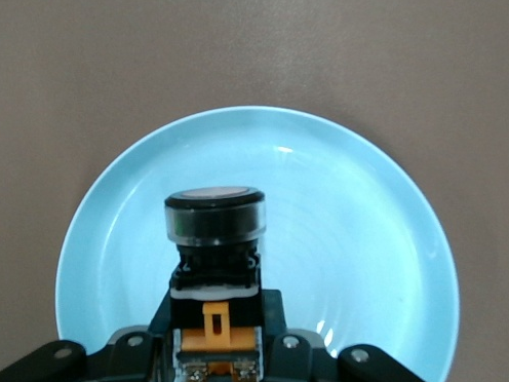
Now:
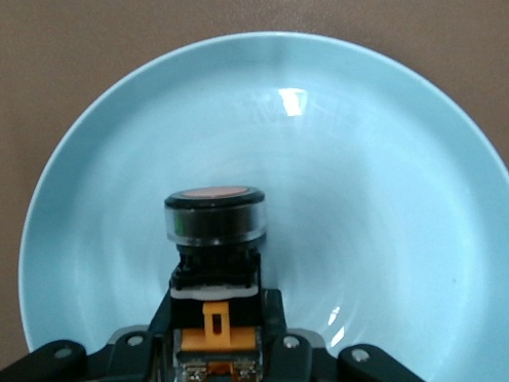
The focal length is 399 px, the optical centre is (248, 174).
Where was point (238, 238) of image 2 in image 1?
moved
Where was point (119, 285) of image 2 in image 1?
[131, 299]
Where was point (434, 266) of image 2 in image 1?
[385, 288]
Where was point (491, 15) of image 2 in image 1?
[430, 93]
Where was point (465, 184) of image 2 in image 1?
[408, 224]
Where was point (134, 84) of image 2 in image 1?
[152, 141]
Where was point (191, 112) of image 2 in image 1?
[195, 161]
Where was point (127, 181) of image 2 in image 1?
[142, 214]
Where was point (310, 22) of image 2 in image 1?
[291, 93]
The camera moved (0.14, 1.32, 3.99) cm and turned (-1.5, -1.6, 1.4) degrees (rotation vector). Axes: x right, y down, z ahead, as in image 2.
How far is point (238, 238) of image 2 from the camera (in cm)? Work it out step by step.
In image 1: it moved, so can't triangulate
Depth by eye: about 12.7 cm
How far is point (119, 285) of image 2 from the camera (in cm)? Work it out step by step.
In image 1: (131, 299)
Lens distortion: small
With the camera's turn undone = (131, 299) rotated by (1.5, 1.6, -1.4) degrees = (147, 289)
Shift in x = 147 - 119 = 28 px
Pixels from centre = 147 - 248 = -101 px
Depth = (focal length * move right - pixels from centre * move ahead) / shift = (399 * 0.14 - (-101) * 3.99) / 28 = (55.86 - (-402.99)) / 28 = 458.85 / 28 = 16.4 cm
